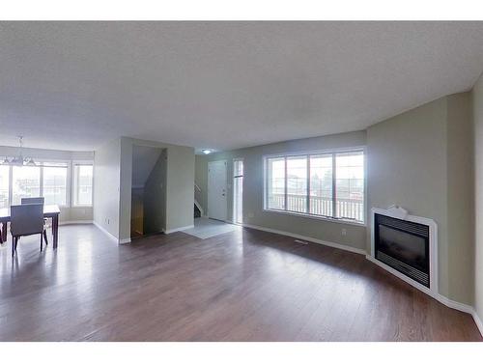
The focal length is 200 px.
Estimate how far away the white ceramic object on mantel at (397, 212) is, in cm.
275.1
